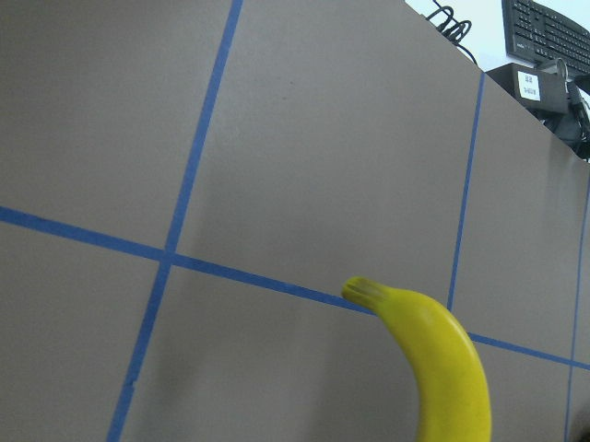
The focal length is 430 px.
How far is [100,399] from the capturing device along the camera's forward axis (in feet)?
1.051

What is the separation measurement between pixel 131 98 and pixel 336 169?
0.729 feet

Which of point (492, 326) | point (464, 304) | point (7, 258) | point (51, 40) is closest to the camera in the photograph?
point (7, 258)

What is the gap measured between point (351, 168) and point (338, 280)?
0.126m

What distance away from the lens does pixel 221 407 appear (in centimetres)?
37.8

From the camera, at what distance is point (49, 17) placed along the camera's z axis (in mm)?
314

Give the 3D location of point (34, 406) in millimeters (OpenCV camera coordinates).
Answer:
(-181, 128, 296)

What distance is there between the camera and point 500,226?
663mm

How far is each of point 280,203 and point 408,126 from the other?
0.740 ft

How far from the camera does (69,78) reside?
320 mm

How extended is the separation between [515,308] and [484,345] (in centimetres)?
10.4

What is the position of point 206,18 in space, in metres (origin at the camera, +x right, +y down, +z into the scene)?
(-0.081, -0.185, 0.388)

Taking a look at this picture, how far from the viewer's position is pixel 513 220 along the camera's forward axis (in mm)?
686

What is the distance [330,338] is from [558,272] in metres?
0.541

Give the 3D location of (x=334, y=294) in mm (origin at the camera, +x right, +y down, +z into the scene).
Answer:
(42, 77, 461)

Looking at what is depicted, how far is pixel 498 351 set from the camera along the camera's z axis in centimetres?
64.3

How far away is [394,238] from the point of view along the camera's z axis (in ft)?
1.706

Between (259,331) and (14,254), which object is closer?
(14,254)

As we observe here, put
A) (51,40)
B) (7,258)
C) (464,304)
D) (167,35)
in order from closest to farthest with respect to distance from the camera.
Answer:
(7,258) < (51,40) < (167,35) < (464,304)

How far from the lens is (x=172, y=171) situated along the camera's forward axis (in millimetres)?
363

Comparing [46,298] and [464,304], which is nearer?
[46,298]

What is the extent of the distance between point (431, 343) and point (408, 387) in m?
0.313

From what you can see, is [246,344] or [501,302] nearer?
[246,344]
